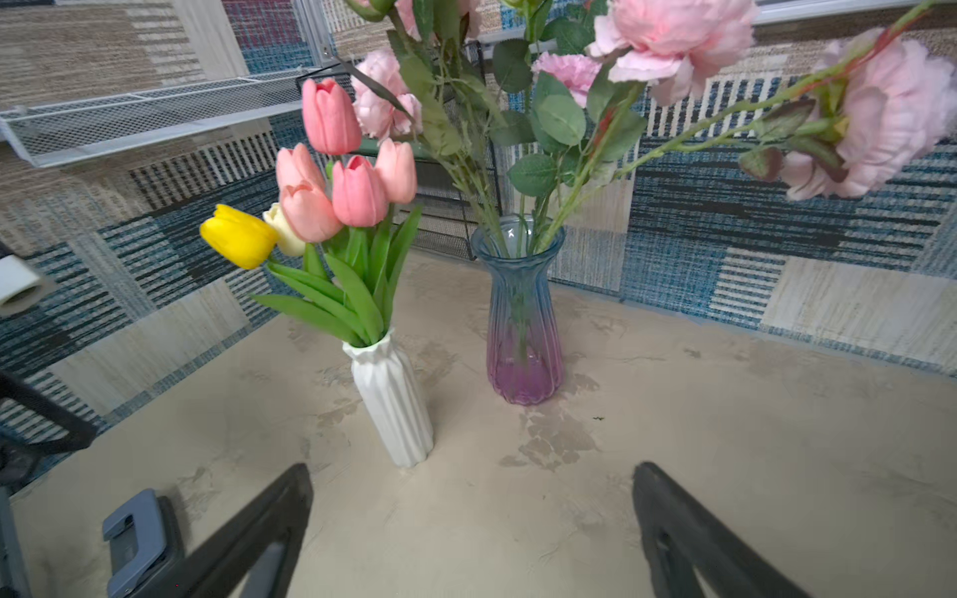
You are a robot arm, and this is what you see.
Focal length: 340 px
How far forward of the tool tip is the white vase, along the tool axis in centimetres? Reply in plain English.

That'd be 20.2 cm.

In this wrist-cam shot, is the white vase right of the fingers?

No.

